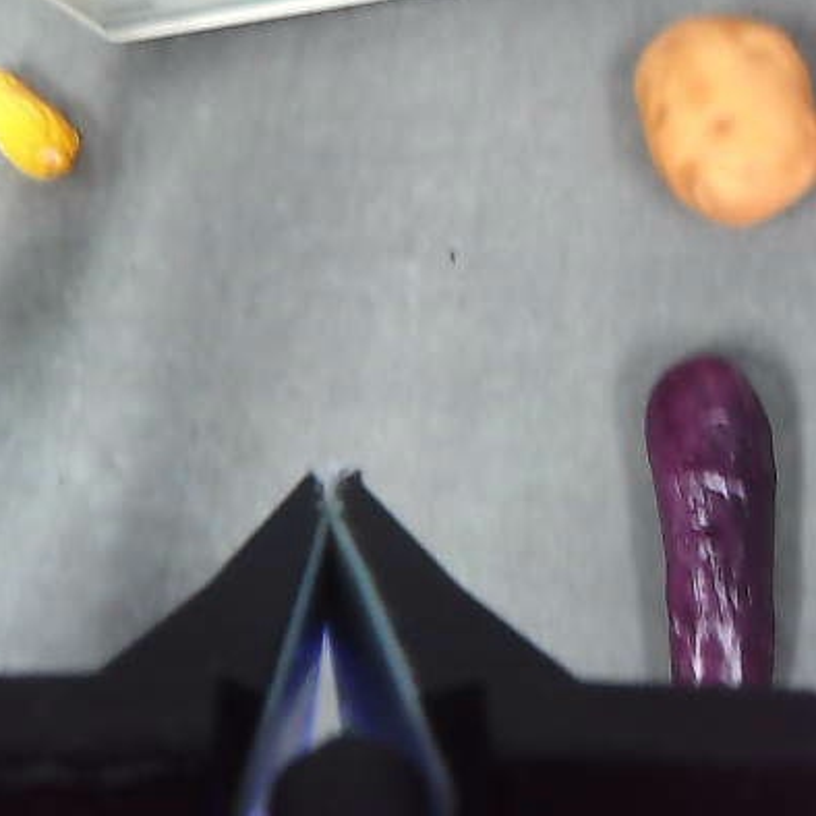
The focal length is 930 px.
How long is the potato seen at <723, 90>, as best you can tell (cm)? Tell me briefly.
Somewhere around 8.5 cm.
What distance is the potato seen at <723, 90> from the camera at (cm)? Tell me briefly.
The potato seen at <723, 90> sits about 35.5 cm away.
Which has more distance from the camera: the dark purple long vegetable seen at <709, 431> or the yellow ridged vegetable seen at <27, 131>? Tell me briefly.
The yellow ridged vegetable is the farther one.
